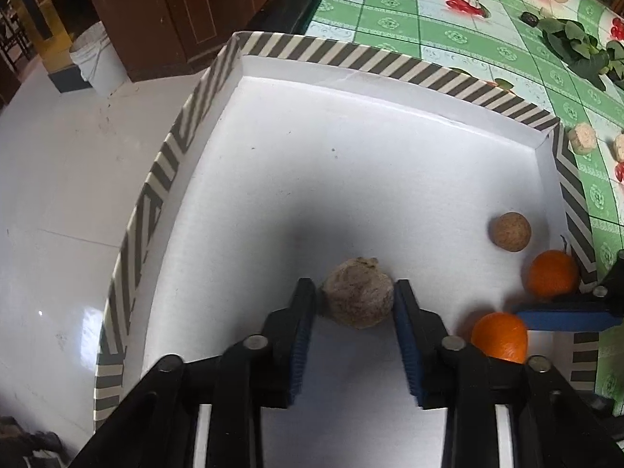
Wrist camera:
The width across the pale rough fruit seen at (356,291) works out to 2.8 centimeters.
